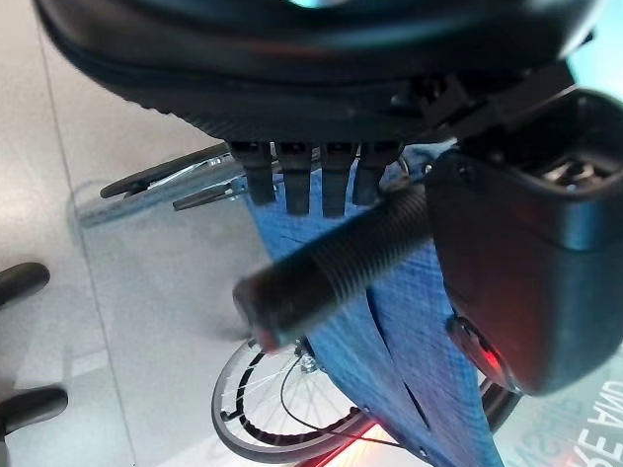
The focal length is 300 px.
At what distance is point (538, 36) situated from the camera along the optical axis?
40 millimetres

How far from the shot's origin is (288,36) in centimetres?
4.7

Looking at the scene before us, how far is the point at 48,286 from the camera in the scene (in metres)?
0.605

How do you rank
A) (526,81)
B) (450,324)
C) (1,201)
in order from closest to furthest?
(526,81) < (450,324) < (1,201)

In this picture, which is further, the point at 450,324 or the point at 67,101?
the point at 67,101

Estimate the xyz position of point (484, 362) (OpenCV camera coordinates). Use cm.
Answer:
(4.9, 3.7, 8.2)

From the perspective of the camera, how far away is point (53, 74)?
58.3 cm

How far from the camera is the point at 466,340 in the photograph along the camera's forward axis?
0.276ft

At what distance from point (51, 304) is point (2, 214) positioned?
0.186m

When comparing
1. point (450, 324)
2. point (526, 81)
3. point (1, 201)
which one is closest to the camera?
point (526, 81)

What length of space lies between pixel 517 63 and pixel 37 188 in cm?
76.7

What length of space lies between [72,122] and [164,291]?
0.386 meters

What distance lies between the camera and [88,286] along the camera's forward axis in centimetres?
63.9

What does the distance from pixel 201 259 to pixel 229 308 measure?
0.155 metres

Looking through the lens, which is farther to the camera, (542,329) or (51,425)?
(51,425)

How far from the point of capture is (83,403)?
649 millimetres

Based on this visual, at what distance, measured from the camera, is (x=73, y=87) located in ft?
1.970

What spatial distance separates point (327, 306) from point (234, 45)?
75mm

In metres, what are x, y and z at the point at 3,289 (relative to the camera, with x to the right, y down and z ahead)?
(-0.543, 0.100, 0.543)

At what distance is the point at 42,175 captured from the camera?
1.924ft

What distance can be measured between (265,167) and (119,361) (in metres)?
0.770

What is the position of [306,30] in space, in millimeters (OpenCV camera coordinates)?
(-1, -31, 46)

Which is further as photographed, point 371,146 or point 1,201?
point 1,201
